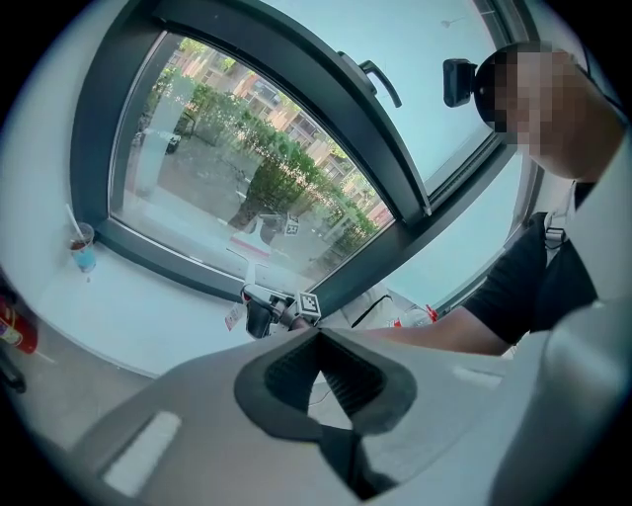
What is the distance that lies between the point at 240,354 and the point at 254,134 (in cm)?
42.9

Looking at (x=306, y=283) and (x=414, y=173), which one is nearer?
(x=414, y=173)

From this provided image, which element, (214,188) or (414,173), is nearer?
(414,173)

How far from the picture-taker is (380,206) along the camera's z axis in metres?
0.488

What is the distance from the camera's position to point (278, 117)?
0.279 metres

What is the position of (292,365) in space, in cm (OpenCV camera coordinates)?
(-1.4, 6.6, 7.4)

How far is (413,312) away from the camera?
3.305ft

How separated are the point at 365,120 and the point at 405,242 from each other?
0.384m

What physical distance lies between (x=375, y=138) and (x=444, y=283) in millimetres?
1380

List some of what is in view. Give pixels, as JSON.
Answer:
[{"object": "window handle", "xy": [386, 83]}]

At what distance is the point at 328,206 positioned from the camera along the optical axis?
0.464 m

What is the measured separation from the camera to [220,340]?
1.366ft

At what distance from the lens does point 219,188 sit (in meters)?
0.361

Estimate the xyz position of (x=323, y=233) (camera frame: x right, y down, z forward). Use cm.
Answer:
(2.3, -6.6, 53.0)

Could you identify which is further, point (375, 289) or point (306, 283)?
point (306, 283)

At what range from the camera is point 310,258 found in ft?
1.965

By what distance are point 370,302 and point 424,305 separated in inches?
47.87

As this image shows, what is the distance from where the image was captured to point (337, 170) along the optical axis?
1.289ft
